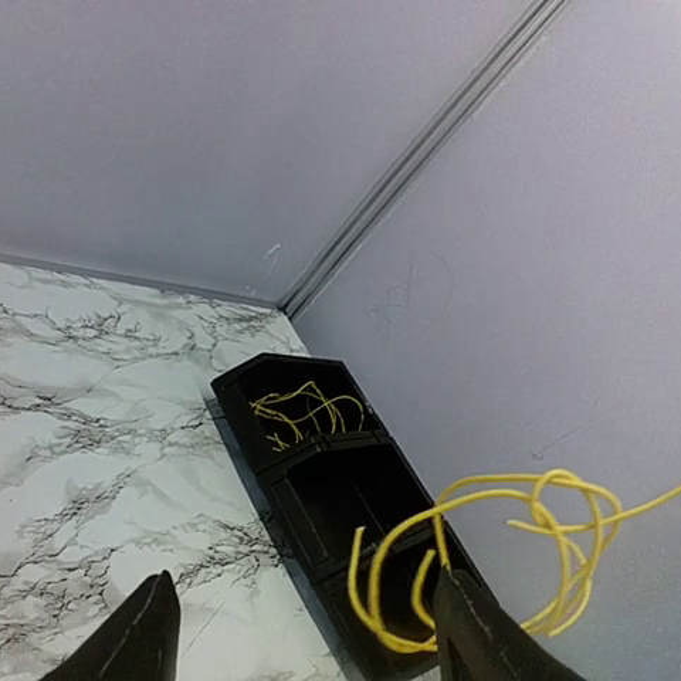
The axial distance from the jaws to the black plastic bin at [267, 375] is four hundred twelve millimetres.
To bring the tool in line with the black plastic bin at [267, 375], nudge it left.
